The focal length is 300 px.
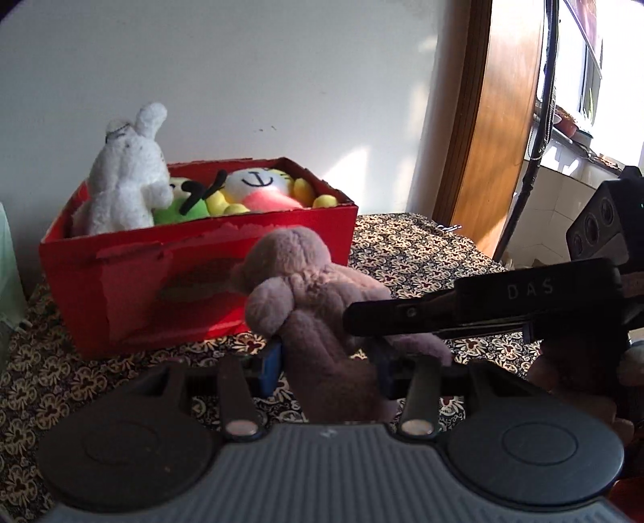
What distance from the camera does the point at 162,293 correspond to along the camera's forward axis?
23.2 cm

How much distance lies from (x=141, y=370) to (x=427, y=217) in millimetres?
718

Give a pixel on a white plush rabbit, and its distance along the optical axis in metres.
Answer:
(124, 181), 0.212 metres

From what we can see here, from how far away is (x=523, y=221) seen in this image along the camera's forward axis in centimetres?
138.5

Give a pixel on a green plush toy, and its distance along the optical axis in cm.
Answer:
(181, 205), 25.2 cm

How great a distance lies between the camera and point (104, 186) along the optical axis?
202 millimetres

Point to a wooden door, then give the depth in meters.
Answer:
(495, 141), 0.637 meters

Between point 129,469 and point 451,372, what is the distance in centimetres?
9.7

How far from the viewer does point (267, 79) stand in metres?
0.419

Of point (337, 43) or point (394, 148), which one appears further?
point (394, 148)

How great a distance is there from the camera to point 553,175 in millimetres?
1343

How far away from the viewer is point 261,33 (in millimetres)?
368

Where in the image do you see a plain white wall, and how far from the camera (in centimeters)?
(241, 81), 40.2 centimeters

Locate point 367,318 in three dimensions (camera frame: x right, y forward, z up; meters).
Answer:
(0.015, 0.122, -0.021)

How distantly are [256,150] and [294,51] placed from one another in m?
0.193

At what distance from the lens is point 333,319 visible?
0.140m

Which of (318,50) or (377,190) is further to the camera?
(377,190)

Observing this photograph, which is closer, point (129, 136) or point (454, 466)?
point (454, 466)

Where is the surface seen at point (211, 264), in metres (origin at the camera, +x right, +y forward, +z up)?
(-0.102, 0.242, 0.004)

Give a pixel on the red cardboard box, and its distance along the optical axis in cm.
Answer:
(201, 281), 24.5 cm

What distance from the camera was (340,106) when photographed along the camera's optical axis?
1.639 ft

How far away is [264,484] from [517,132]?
0.929m
